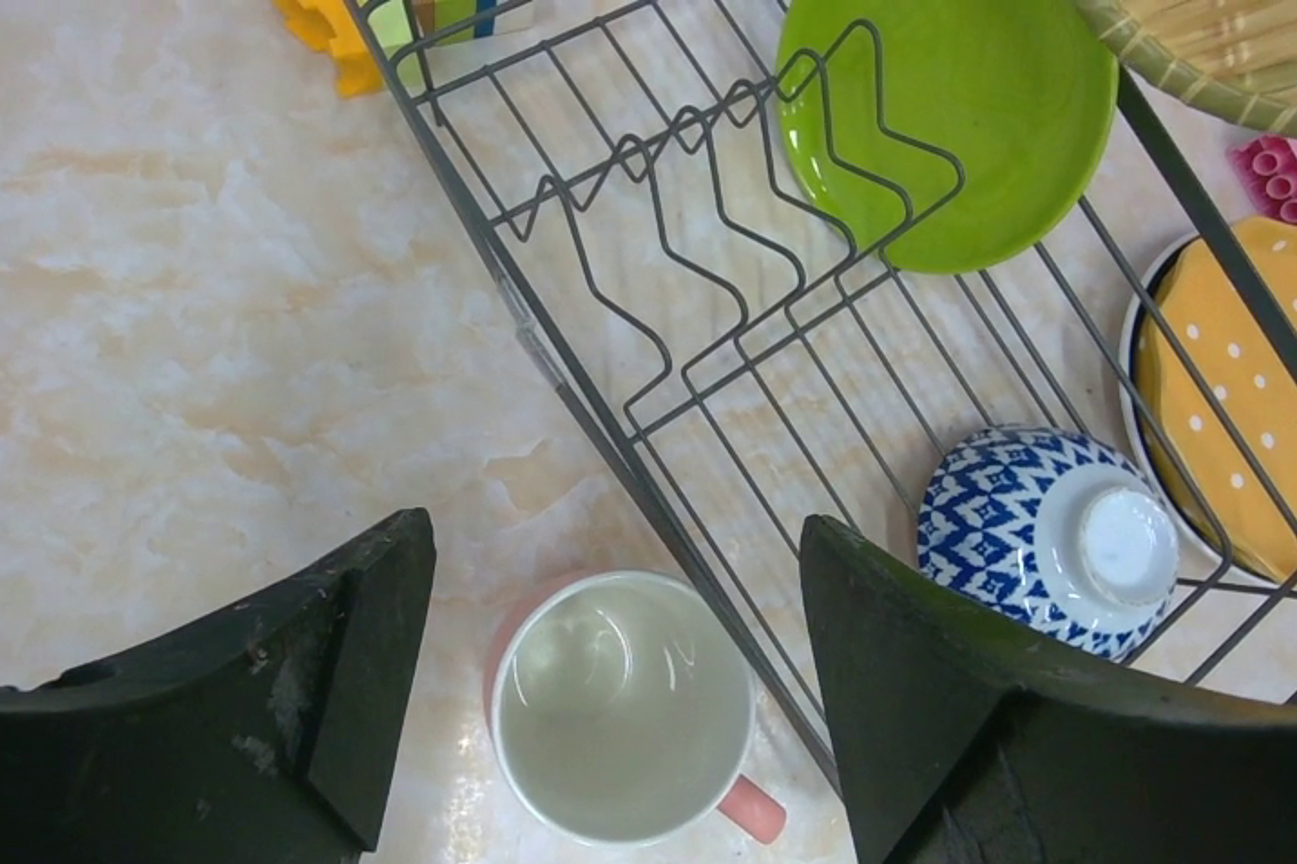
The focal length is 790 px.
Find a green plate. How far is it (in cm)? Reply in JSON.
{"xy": [1000, 67], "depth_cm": 29.9}
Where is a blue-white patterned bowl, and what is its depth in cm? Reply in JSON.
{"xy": [1047, 538], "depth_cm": 31.3}
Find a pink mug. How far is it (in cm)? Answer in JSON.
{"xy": [616, 689], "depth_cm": 33.0}
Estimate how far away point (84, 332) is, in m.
0.310
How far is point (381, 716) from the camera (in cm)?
11.9
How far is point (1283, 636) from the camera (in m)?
0.420
